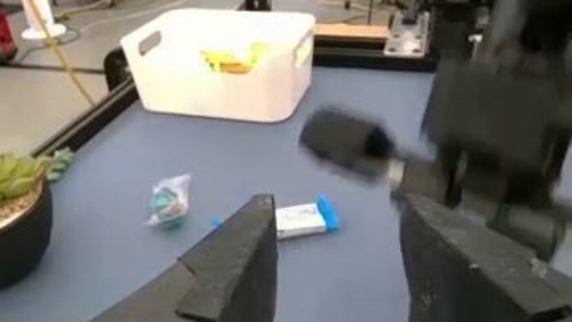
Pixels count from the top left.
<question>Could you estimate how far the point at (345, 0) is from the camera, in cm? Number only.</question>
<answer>357.3</answer>
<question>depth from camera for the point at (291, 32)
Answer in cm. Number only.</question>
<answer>60.3</answer>
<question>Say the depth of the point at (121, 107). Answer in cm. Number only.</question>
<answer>58.9</answer>
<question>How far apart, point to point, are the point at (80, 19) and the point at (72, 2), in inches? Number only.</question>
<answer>16.6</answer>
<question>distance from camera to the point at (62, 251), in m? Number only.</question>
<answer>0.391</answer>
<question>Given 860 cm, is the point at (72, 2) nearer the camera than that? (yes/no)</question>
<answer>yes</answer>
